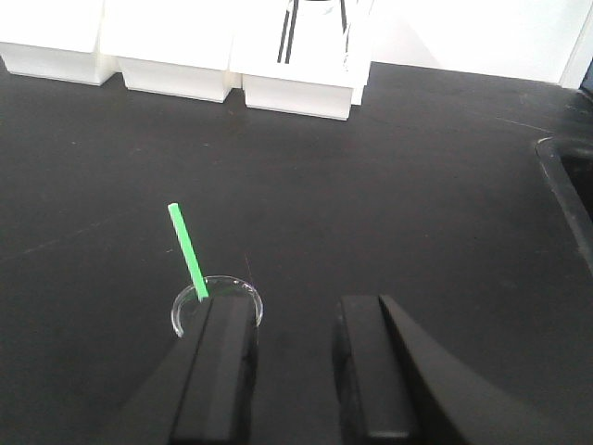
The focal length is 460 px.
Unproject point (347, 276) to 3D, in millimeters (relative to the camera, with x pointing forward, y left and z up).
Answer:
(360, -42, -54)

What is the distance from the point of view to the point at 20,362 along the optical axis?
0.288 metres

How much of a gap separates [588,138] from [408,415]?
60.6 centimetres

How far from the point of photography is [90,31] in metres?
0.541

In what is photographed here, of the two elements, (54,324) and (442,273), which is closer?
(54,324)

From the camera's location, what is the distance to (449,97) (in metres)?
0.632

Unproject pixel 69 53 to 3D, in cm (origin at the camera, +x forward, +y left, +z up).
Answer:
(56.2, 27.4, 18.9)

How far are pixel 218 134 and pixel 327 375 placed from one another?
313 millimetres

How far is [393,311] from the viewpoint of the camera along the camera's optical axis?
0.339 ft

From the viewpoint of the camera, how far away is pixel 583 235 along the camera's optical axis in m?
0.417

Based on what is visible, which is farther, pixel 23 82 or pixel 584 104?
pixel 584 104

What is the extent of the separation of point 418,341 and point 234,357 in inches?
1.40

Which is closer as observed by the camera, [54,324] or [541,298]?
[54,324]

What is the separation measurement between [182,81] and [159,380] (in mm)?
529

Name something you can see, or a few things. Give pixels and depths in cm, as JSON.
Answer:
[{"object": "green spoon", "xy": [187, 251], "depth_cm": 26.8}]

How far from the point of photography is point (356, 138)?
1.735ft

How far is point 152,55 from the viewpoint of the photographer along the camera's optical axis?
1.758 feet

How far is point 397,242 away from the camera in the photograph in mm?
395
